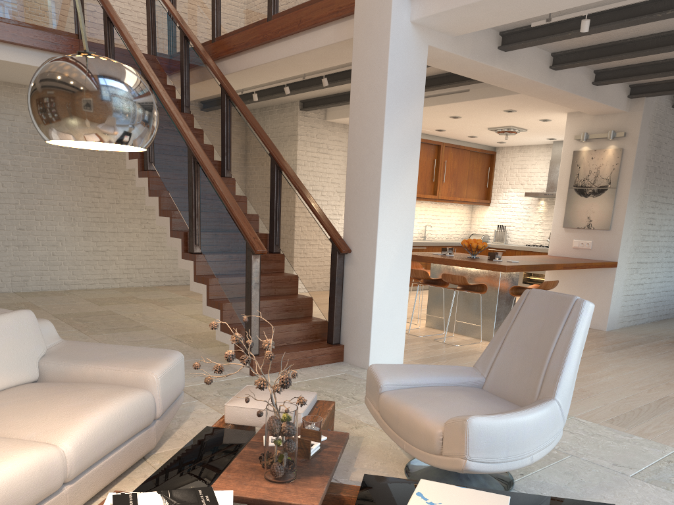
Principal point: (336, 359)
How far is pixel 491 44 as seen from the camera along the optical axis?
17.2 ft

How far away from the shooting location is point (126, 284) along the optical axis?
31.0ft

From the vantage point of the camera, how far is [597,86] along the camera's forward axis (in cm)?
655

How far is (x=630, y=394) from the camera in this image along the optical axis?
4812mm

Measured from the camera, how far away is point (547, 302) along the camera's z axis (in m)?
3.09

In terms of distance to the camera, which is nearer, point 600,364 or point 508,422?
point 508,422

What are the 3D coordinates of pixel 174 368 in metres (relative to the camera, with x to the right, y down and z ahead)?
(-0.92, 0.05, 3.26)

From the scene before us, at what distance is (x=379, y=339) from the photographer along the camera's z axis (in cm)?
515

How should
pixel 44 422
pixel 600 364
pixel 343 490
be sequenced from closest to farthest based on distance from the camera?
1. pixel 343 490
2. pixel 44 422
3. pixel 600 364

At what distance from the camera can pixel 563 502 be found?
7.03 feet

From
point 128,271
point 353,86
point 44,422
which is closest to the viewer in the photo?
point 44,422

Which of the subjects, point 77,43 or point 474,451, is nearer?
point 474,451

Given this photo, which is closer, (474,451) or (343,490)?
(343,490)

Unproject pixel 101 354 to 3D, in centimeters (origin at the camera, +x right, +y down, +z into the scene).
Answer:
(-135, -3, 327)

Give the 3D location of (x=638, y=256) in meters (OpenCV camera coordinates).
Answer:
(4.11, -1.40, 7.81)

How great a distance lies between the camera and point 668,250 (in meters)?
8.41

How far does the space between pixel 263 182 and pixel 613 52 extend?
3.59m

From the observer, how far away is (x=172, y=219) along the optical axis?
558 centimetres

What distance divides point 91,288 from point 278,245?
460cm

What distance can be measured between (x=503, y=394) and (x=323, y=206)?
722 centimetres

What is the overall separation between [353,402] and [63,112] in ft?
10.2

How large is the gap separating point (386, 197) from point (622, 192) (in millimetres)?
4121

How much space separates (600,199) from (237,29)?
4.95 m
